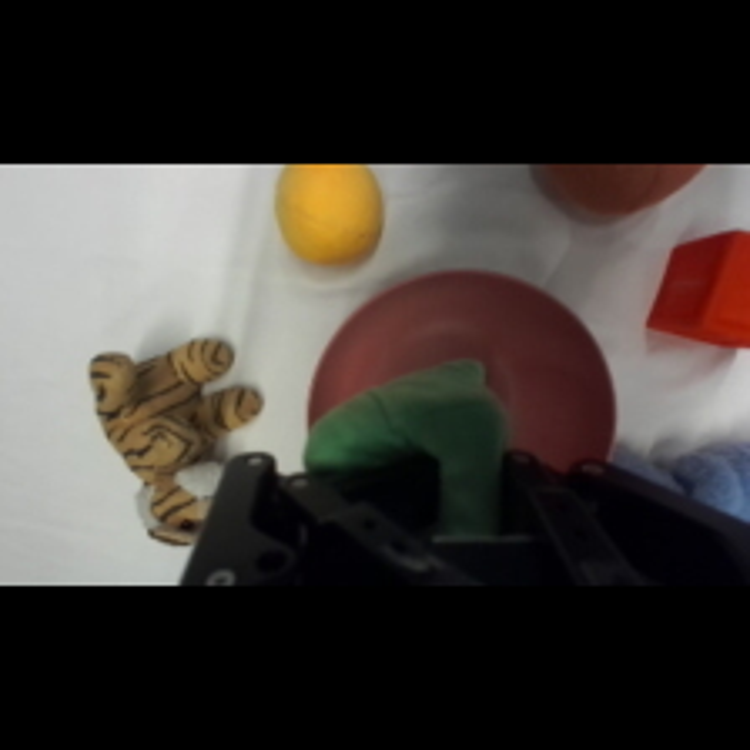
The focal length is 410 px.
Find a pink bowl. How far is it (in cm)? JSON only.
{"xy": [503, 343], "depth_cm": 27.5}
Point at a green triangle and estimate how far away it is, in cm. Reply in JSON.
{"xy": [416, 433], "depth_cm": 12.6}
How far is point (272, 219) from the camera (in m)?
0.288
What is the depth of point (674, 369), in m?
0.287
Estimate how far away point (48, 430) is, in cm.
32.1
